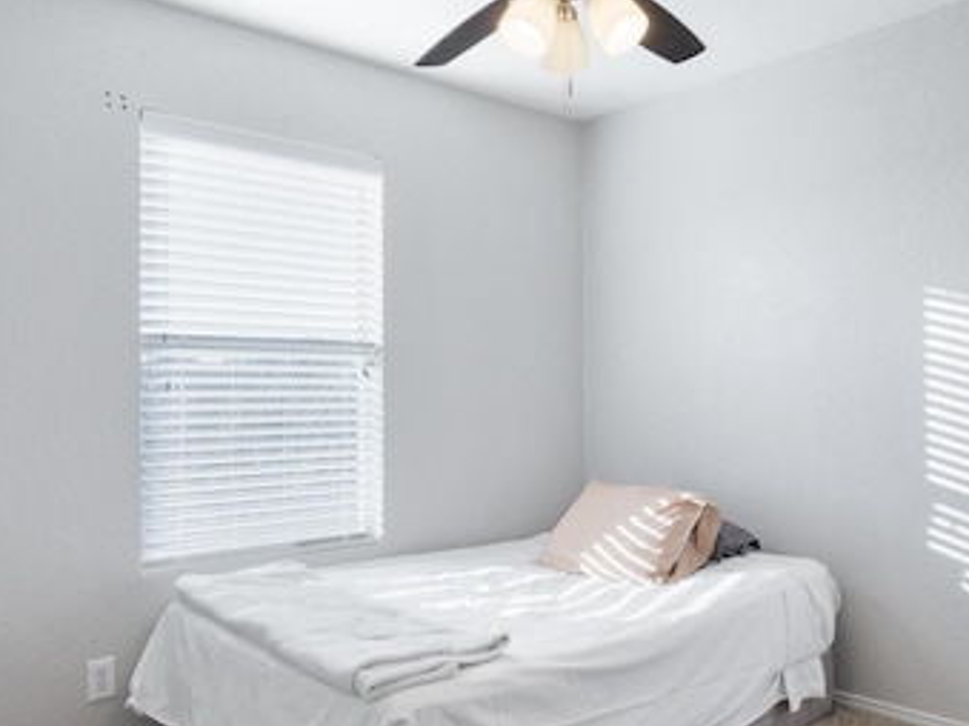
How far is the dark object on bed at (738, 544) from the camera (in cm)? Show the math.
Edges: (713, 548), (761, 548)
Physical span ≈ 18.1 cm
Span in pixels = 761 - 713 = 48 px
Focal length ≈ 910 px
Depth = focal length · physical span / span in pixels = 910 · 18.1 / 48 = 343.1 cm
